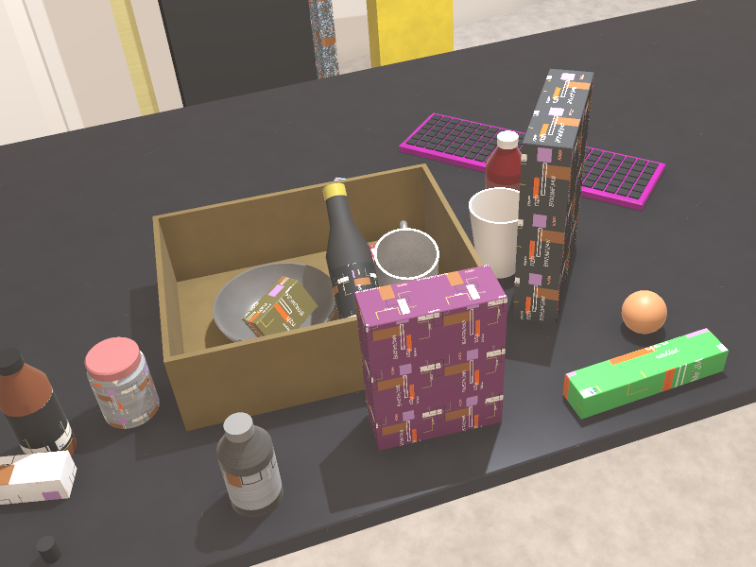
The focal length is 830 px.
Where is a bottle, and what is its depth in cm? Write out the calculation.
Pixel: (249, 467)
Edge pixels: (222, 472), (275, 457)
Size in the image = sqrt((275 - 222)^2 + (472 - 457)^2) = 55 px
True size ≈ 5.7 cm
Distance = focal length * true size / size in the image = 830 * 5.7 / 55 = 86.0 cm
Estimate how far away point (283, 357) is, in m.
0.982
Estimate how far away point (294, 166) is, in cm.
146.7
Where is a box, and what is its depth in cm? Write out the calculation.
Pixel: (644, 372)
Edge pixels: (566, 399), (723, 346)
Size in the image = sqrt((723 - 566)^2 + (399 - 346)^2) = 166 px
True size ≈ 20.5 cm
Distance = focal length * true size / size in the image = 830 * 20.5 / 166 = 102.5 cm
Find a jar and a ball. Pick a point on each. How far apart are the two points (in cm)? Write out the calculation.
Jar: pixel (122, 383), depth ≈ 97.4 cm
Ball: pixel (644, 312), depth ≈ 105.8 cm
Gap in the image plane ≈ 64.4 cm
Depth gap = 105.8 - 97.4 = 8.4 cm
Distance = sqrt(gap in the image plane^2 + depth gap^2) = sqrt(64.4^2 + 8.4^2) = 64.9 cm
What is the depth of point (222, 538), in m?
0.899
